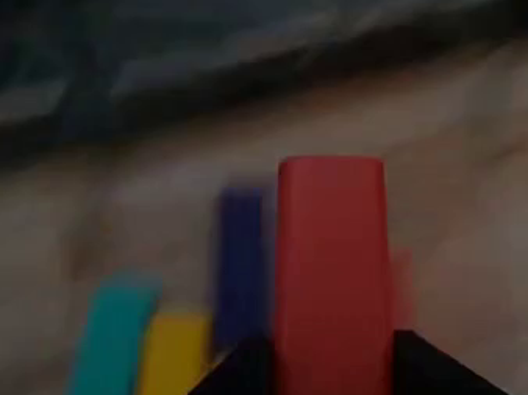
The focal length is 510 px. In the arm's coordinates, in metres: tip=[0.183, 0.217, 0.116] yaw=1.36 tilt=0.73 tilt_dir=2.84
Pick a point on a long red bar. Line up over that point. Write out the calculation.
Long red bar: pixel (331, 284)
Where the gripper would land: (337, 361)
Gap right in the image ≈ -0.003 m
Gap up in the image ≈ 0.013 m
Image right, in the arm's axes = (cos(yaw), sin(yaw)) = (cos(1.36), sin(1.36)) = (0.209, 0.978)
Image up, in the arm's axes = (-sin(yaw), cos(yaw)) = (-0.978, 0.209)
Move = gap right · image right + gap up · image up = -0.003 · (0.209, 0.978) + 0.013 · (-0.978, 0.209) = (-0.013, 0.000) m
Target = tip + move = (0.183, 0.217) + (-0.013, 0.000) = (0.170, 0.217) m
Length of the move = √((-0.013)² + 0.000²) = 0.013 m
Lined up to begin with (within 0.02 m)? 0.013 < 0.02, so yes
